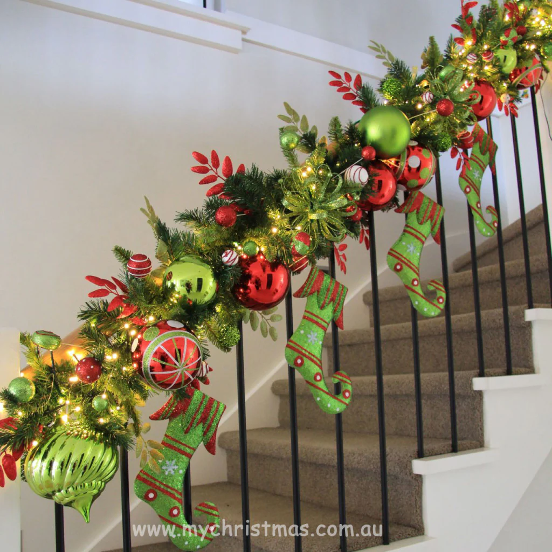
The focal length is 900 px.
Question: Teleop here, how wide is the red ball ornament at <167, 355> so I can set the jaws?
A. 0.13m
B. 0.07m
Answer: A

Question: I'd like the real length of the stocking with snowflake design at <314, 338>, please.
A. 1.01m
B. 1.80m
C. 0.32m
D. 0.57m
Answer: C

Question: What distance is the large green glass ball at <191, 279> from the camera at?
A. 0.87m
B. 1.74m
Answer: B

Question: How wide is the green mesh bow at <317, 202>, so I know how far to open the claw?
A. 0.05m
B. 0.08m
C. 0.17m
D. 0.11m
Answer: C

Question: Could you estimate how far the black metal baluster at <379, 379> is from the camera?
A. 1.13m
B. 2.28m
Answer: B

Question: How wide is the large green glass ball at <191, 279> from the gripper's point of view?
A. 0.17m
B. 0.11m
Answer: B

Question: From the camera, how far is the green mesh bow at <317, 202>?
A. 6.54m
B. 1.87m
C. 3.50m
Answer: B

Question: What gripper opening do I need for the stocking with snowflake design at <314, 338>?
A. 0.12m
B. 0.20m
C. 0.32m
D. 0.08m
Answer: A

